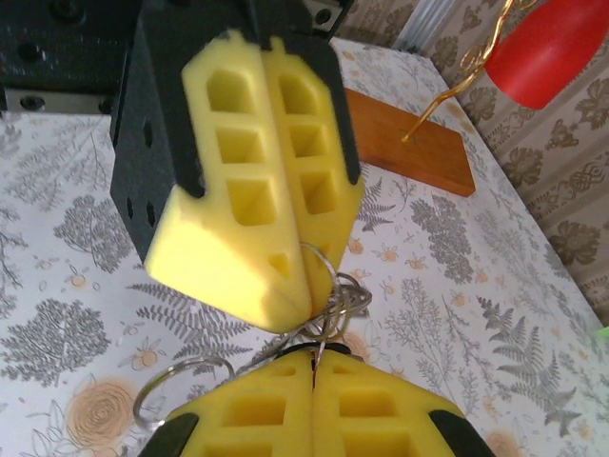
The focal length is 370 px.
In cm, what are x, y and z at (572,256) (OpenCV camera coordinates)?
(38.8, 4.2, 53.8)

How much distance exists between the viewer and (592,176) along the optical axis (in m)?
0.511

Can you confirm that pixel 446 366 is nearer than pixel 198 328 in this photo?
No

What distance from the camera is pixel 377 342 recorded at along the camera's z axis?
35.1 centimetres

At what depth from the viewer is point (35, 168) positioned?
314 mm

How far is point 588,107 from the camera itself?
511 mm

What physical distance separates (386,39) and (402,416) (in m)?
0.838

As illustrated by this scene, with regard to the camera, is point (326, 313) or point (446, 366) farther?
point (446, 366)

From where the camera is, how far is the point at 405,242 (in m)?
0.436

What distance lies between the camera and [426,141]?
1.755 ft

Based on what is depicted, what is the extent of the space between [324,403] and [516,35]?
43.8cm

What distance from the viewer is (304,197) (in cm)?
9.5

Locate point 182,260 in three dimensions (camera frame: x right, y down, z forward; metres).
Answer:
(-0.027, 0.007, 0.080)

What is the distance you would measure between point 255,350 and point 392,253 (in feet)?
0.634

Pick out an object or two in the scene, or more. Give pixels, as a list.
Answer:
- keyring [331,276]

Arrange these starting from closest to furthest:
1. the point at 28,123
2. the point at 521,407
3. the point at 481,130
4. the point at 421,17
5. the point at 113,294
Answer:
the point at 113,294
the point at 28,123
the point at 521,407
the point at 481,130
the point at 421,17

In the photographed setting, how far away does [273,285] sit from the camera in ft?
0.253

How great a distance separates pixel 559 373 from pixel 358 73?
1.633 feet
